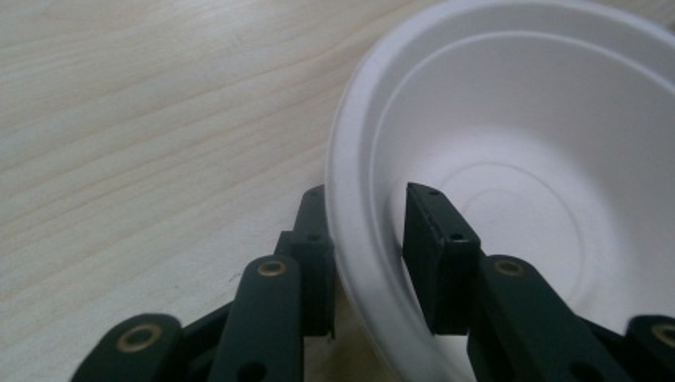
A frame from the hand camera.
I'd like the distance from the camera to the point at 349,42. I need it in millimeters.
159 millimeters.
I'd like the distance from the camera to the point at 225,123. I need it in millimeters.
131 millimeters.
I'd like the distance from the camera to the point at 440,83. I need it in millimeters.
121 millimeters.
